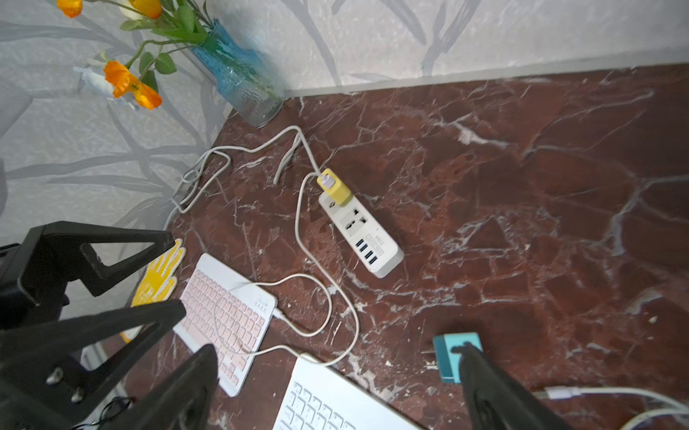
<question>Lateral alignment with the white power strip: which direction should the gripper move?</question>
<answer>Right.</answer>
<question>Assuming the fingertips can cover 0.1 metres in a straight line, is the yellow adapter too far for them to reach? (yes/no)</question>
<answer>Yes.</answer>
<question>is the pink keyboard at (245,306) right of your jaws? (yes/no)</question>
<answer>No.</answer>
